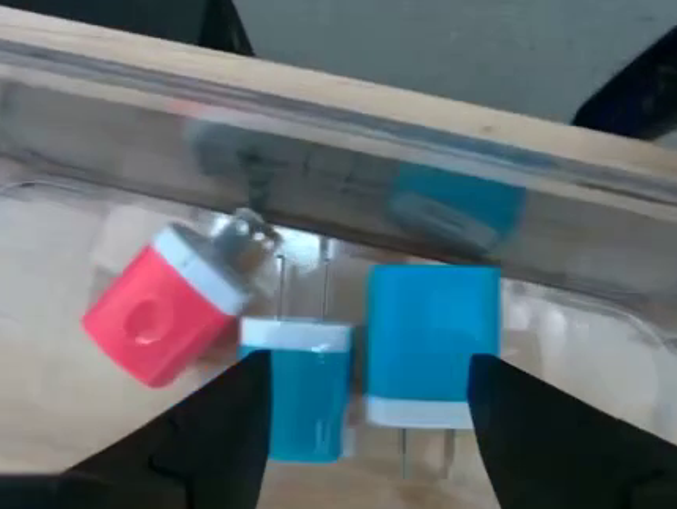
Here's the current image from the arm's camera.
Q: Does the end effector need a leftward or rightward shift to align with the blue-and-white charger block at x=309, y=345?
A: left
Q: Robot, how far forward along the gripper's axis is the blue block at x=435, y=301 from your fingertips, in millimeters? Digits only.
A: 17
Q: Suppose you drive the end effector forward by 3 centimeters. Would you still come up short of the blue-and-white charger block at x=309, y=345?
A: nope
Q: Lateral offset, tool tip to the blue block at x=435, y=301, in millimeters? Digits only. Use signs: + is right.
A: 16
